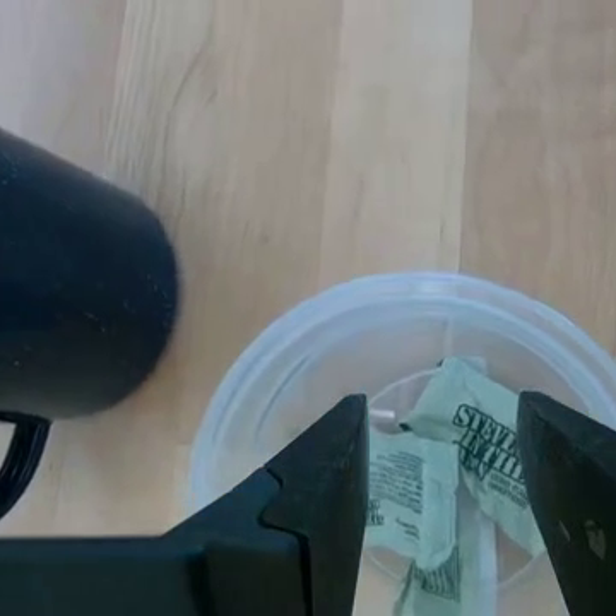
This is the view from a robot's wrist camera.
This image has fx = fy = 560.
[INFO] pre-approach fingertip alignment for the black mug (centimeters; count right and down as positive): -10, -2
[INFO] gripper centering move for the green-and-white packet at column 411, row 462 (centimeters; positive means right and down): 0, 4
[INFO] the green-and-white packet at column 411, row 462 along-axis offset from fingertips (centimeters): 3
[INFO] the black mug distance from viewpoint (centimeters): 13
